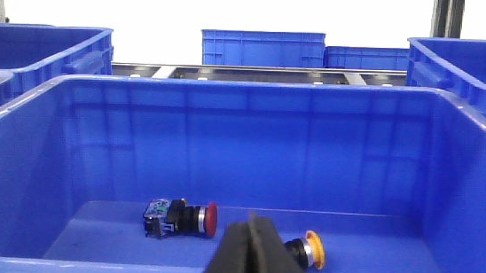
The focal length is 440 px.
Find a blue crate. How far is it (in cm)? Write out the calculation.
Position in the image: (224, 46)
Opposite edges: (203, 46), (324, 50)
Apparent size = sqrt((324 - 203)**2 + (50 - 46)**2) = 121 px
Real size ~ 42.3 cm
Distance from the camera = focal length * real size / apparent size = 440 * 42.3 / 121 = 153.8 cm
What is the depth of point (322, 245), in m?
0.430
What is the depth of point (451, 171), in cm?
42.5
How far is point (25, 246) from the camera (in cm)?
41.0
